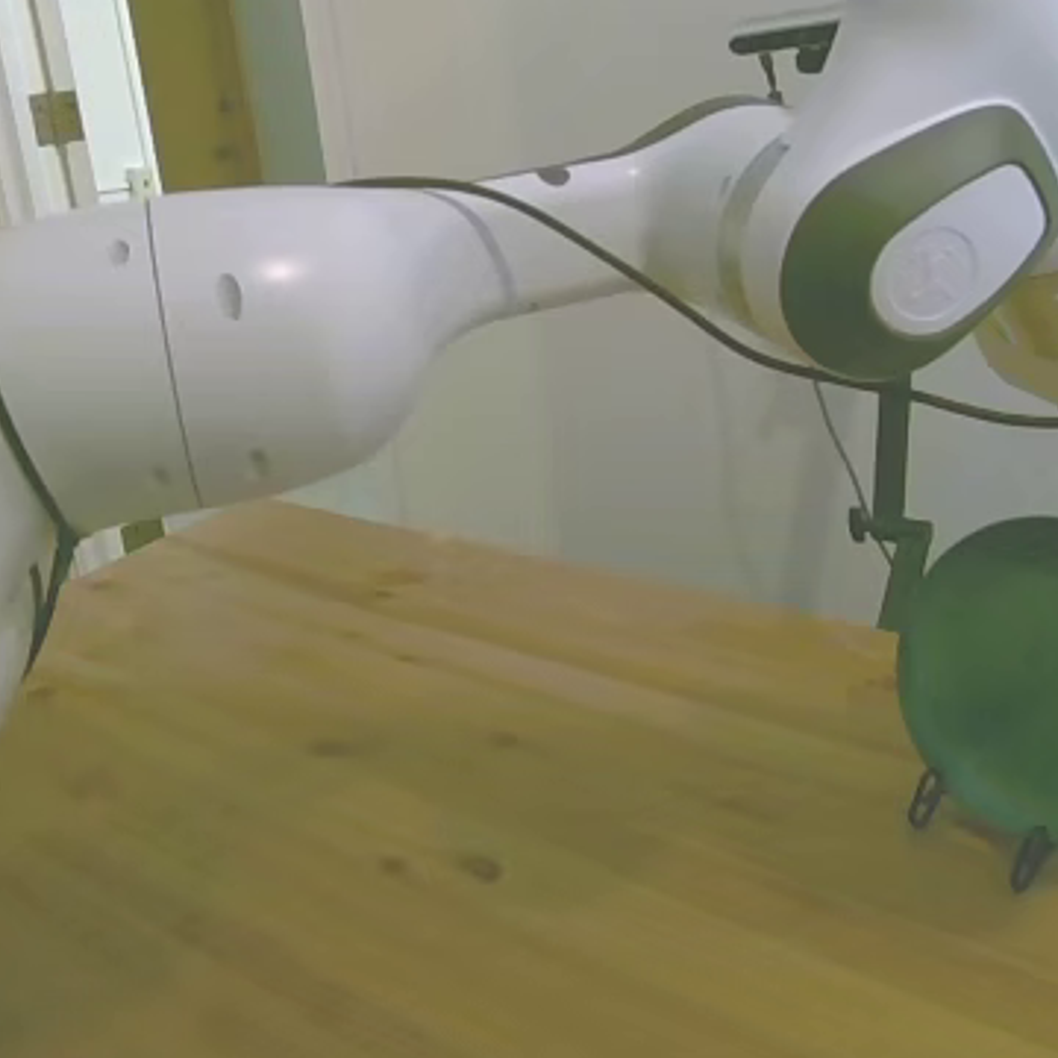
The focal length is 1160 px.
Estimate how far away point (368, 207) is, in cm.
39.1
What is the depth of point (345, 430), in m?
0.369
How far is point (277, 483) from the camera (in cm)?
37.6
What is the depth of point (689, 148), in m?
0.492
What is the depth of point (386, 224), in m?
0.393
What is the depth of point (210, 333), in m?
0.343
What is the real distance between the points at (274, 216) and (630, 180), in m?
0.199
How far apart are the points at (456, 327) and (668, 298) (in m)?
0.106
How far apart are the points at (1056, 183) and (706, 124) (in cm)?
14.3
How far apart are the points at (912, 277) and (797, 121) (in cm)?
7.3
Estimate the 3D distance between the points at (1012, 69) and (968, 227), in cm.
5.9
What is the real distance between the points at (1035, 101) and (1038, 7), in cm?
3.2
